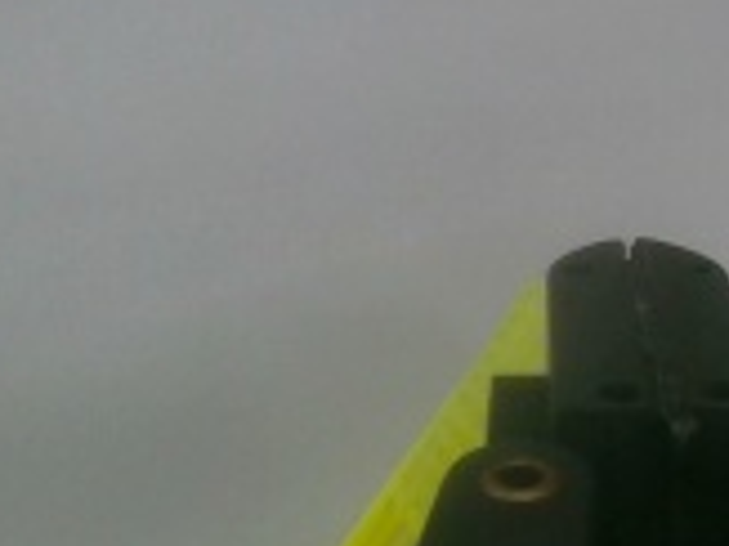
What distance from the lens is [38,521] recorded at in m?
0.16

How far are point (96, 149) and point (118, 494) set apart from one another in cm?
7.5

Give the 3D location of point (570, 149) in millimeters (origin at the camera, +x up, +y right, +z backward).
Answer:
(28, 47, -215)

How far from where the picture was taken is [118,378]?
0.584 ft

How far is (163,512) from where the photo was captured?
0.539ft

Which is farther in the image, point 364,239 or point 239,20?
point 239,20

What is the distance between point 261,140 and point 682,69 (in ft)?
0.34

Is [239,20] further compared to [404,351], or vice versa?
[239,20]

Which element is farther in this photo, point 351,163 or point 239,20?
point 239,20

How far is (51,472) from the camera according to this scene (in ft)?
0.55

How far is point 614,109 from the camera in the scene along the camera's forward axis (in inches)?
8.79

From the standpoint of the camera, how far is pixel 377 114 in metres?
0.22

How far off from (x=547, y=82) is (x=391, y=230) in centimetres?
5.9

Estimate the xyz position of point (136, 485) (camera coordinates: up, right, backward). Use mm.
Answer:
(-35, -36, -167)

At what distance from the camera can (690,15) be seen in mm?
245

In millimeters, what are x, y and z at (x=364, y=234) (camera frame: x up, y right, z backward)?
(8, 1, -198)

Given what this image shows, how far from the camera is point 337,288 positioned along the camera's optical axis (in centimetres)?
19.1

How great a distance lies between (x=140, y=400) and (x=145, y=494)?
17mm

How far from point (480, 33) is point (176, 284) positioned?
9.8 cm

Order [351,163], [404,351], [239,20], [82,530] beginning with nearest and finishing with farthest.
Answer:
[82,530]
[404,351]
[351,163]
[239,20]

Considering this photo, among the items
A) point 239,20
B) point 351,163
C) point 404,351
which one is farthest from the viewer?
point 239,20

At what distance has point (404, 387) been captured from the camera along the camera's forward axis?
0.588ft

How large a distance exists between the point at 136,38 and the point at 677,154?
0.408 ft
